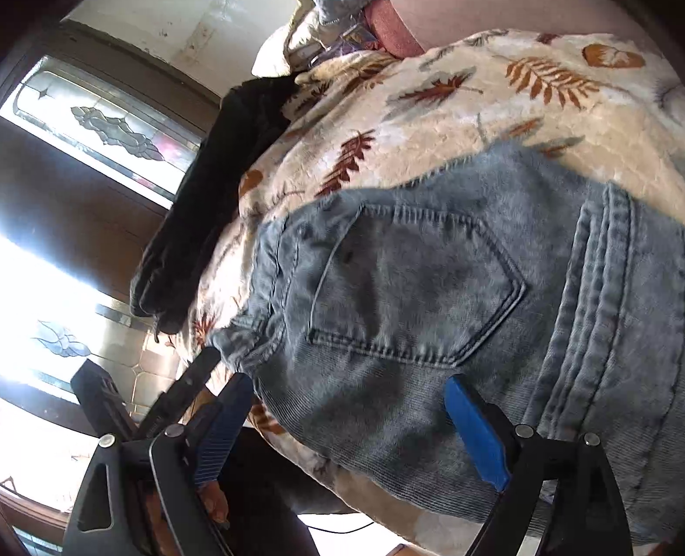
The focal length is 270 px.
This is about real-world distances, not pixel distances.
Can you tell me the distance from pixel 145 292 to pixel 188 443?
20.46 inches

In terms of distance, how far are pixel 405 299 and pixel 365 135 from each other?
10.57 inches

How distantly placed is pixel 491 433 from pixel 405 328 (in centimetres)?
9.3

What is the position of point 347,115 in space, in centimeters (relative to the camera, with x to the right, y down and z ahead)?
(0.8, -28.0, 39.9)

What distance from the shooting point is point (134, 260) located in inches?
31.03

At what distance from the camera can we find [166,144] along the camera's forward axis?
33.72 inches

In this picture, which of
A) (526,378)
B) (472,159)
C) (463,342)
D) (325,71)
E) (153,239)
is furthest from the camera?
(325,71)

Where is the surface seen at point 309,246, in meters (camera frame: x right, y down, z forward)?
(-0.026, -0.025, 0.211)

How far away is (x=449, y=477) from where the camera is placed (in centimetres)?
9.4

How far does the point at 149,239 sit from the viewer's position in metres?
0.83

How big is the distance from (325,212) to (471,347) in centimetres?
16.0

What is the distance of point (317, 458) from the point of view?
182 mm

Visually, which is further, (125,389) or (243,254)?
(125,389)

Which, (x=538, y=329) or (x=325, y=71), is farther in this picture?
(x=325, y=71)

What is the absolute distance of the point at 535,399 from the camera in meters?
0.10

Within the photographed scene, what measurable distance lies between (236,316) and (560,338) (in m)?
0.28

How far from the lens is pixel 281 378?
0.18 meters

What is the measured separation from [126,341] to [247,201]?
0.89m

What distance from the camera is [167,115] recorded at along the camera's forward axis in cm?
82.1

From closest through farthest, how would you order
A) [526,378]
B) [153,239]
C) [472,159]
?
1. [526,378]
2. [472,159]
3. [153,239]

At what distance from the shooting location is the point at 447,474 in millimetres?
95

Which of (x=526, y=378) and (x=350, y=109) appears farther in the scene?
(x=350, y=109)

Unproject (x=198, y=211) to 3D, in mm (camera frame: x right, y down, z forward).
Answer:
(-292, -141, 480)
